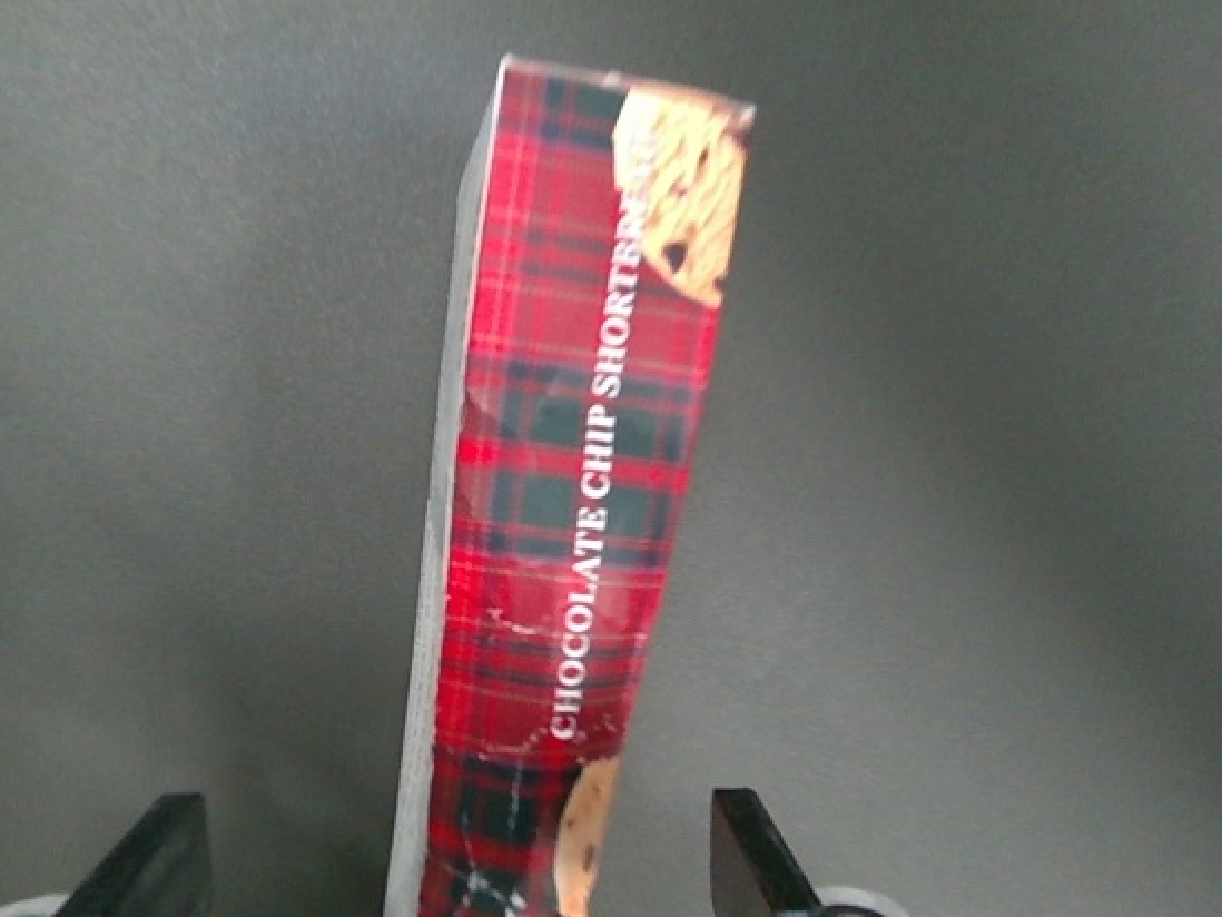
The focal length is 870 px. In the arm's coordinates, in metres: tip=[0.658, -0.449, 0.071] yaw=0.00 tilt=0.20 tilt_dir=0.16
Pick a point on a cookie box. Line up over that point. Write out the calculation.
Cookie box: pixel (555, 615)
Spot straight below the gripper: (452, 793)
Error right in the image ~ 0.013 m
Error up in the image ~ 0.042 m
Image right, in the arm's axes = (cos(yaw), sin(yaw)) = (cos(0.00), sin(0.00)) = (1.000, 0.000)
Image up, in the arm's axes = (-sin(yaw), cos(yaw)) = (0.000, 1.000)
Move = error right * image right + error up * image up = 0.013 * (1.000, 0.000) + 0.042 * (0.000, 1.000) = (0.013, 0.042) m
Goal = tip + move = (0.658, -0.449) + (0.013, 0.042) = (0.671, -0.407) m
Length of the move = sqrt(0.013**2 + 0.042**2) = 0.044 m
Lined up before the move (within 0.02 m)? 0.044 >= 0.02, so no
